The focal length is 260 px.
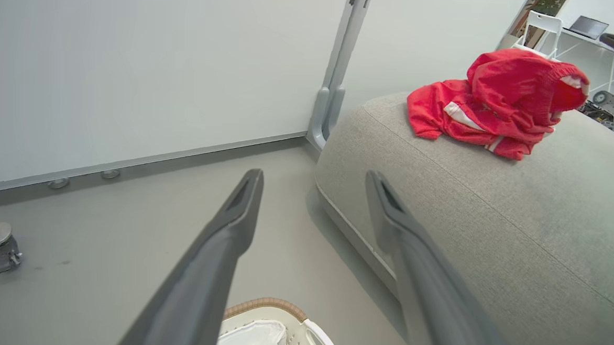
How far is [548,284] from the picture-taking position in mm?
308

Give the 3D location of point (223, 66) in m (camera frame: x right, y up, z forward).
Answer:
(-0.184, 0.234, 0.552)

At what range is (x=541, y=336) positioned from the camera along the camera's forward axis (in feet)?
1.017

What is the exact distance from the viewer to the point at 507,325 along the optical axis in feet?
1.100

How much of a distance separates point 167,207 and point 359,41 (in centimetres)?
67.3

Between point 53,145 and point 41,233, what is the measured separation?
172 mm

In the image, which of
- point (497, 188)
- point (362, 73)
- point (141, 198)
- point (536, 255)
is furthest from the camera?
point (362, 73)

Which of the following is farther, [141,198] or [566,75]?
[141,198]

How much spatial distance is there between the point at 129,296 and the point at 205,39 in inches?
19.68

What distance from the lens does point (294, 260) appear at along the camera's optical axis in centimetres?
57.5

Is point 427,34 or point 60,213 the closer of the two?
point 60,213

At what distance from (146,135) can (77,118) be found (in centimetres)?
12.5

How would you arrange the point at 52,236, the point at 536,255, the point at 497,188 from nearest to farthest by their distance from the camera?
the point at 536,255, the point at 497,188, the point at 52,236

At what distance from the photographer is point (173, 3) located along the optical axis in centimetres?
42.5

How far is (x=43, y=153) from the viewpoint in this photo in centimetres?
45.9

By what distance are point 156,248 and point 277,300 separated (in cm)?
30.8

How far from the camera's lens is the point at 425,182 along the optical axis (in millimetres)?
403

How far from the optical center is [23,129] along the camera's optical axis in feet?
1.368

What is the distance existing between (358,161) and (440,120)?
15.7 centimetres

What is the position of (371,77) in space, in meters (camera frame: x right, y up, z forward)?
(0.219, 0.323, 0.850)

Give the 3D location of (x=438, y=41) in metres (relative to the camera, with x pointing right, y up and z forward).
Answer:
(0.490, 0.488, 0.921)

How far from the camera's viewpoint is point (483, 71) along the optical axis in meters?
0.386

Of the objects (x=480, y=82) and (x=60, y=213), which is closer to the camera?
(x=480, y=82)
